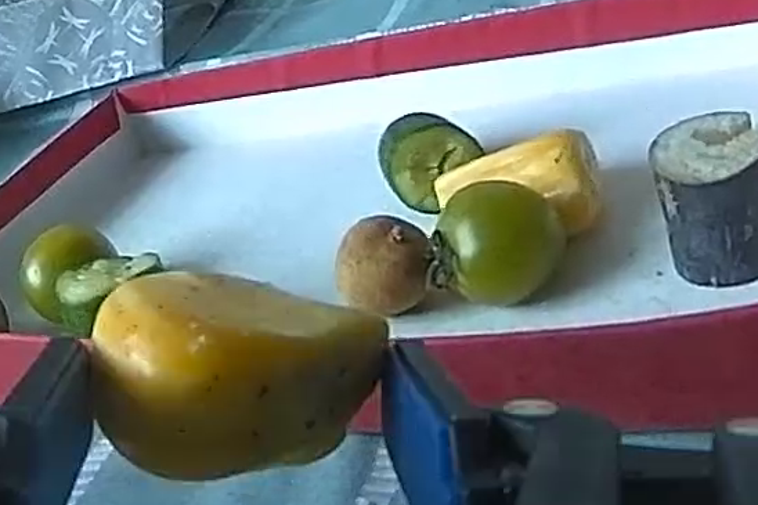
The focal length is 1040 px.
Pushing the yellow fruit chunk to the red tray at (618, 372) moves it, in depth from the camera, farther
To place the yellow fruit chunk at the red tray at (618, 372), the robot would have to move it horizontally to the right in the image.
